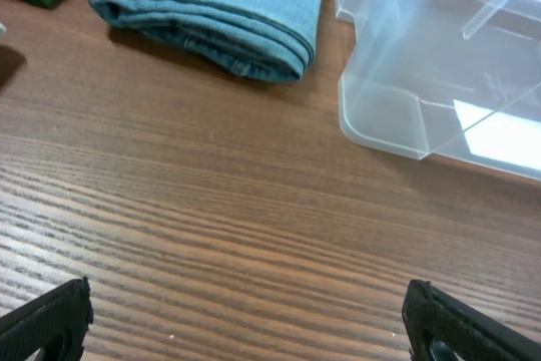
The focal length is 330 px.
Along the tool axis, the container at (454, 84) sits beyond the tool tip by 13 cm.
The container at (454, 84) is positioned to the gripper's right.
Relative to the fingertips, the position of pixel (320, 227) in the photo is higher.
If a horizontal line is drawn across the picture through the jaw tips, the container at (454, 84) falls above it.
